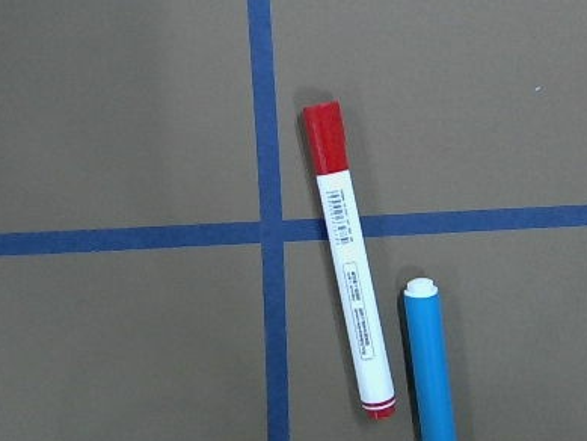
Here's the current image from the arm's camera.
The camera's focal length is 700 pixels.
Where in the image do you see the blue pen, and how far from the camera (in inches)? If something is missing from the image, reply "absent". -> 433,388, 12.5 inches
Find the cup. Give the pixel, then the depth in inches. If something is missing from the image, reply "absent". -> absent
